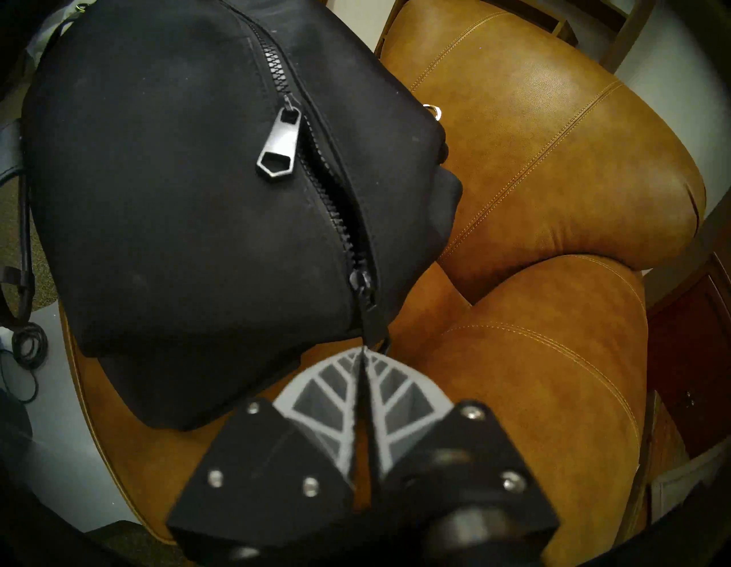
> Depth reading at point (548, 108)?
A) 25.4 centimeters
B) 9.8 centimeters
C) 40.8 centimeters
D) 15.8 centimeters
C
> At what distance from the camera does point (291, 549) appear?
A) 5.7 centimeters
B) 2.8 centimeters
C) 8.2 centimeters
D) 4.0 centimeters
D
> Out of point (566, 468) and point (129, 501), which is closer in?
A) point (129, 501)
B) point (566, 468)
B
> Looking at this photo, what's the depth of point (389, 62)?
A) 40.8 centimeters
B) 57.7 centimeters
B
> So is point (160, 459) further from the camera than 10 centimeters, would you say?
A) No
B) Yes
B
> Give me the depth of point (378, 5).
A) 109.2 centimeters
B) 238.4 centimeters
C) 352.4 centimeters
D) 161.3 centimeters
D
> Between point (389, 62) and point (291, 549), what's the distance?
A) 76.1 centimeters
B) 35.1 centimeters
A
